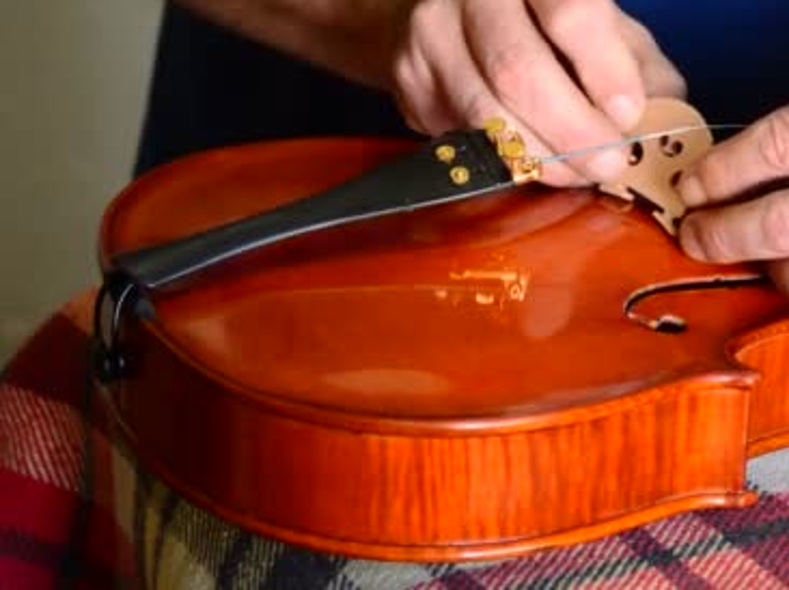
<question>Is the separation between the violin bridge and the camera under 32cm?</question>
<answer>nope</answer>
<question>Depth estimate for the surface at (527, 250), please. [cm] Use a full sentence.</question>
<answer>From the look of it, the surface at (527, 250) is 72.1cm from the camera.</answer>
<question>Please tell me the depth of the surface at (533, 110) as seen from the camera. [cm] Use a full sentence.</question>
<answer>The surface at (533, 110) is at a depth of 72.6cm.</answer>
